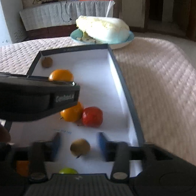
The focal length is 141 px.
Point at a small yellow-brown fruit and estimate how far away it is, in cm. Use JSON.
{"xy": [80, 147], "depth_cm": 16.4}
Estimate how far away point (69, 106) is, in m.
0.114
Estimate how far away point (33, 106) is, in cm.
7.5
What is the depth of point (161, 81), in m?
0.265
